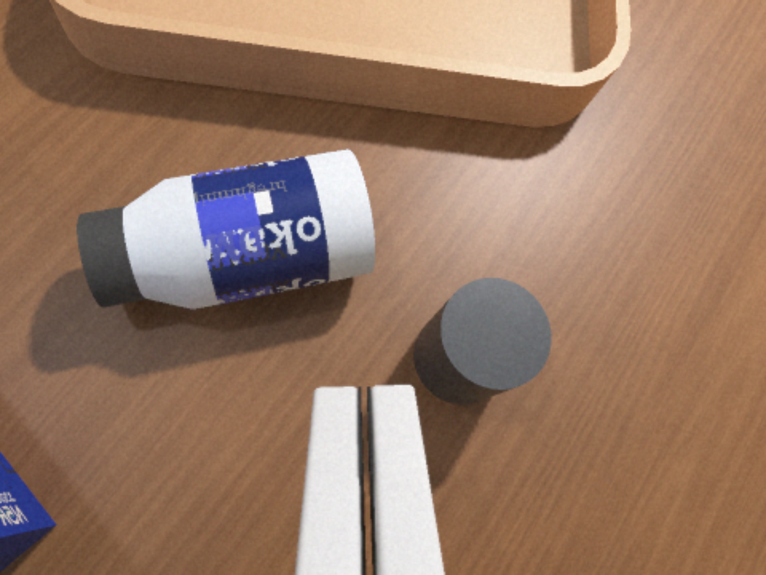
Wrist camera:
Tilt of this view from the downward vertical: 19 degrees
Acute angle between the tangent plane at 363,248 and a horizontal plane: 55 degrees
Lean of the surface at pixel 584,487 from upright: 90 degrees
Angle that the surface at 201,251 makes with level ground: 30 degrees
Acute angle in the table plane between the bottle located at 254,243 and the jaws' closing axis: 12 degrees
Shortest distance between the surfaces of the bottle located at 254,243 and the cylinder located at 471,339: 0.025 m
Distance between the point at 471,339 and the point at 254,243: 0.070 m
